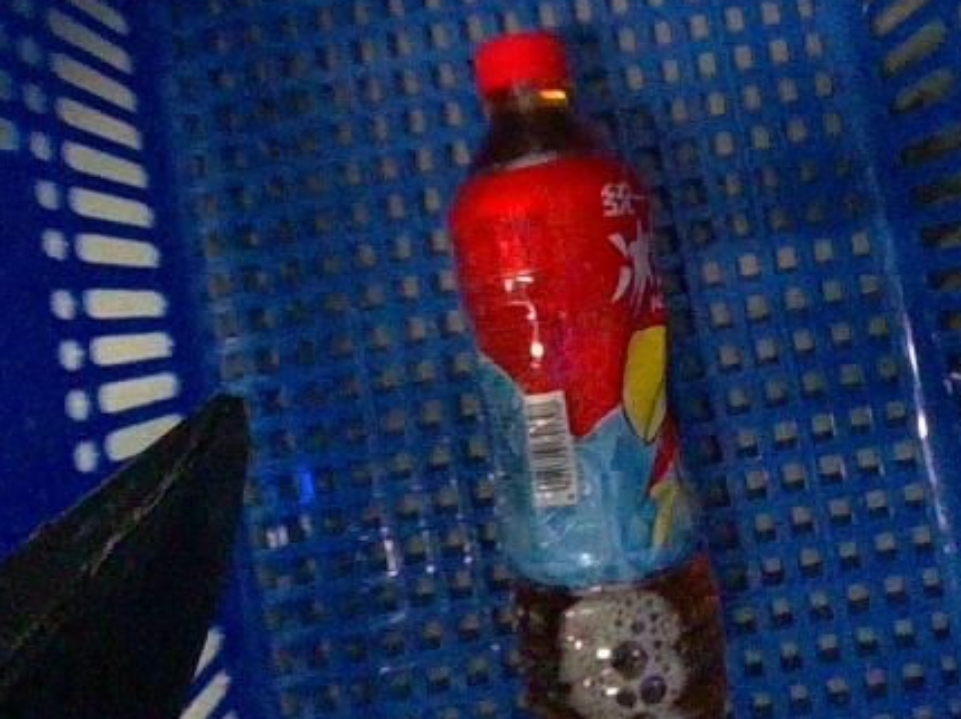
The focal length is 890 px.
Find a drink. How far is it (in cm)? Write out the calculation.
Position in the image: (622, 628)
Opposite edges: (488, 411), (665, 381)
Size in pixels = sqrt((665 - 488)^2 + (411 - 381)^2) = 180 px
Real size: about 5.5 cm
Distance = focal length * real size / size in pixels = 890 * 5.5 / 180 = 27.2 cm
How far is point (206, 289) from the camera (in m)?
0.33
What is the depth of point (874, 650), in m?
0.31
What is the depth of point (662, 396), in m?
0.28
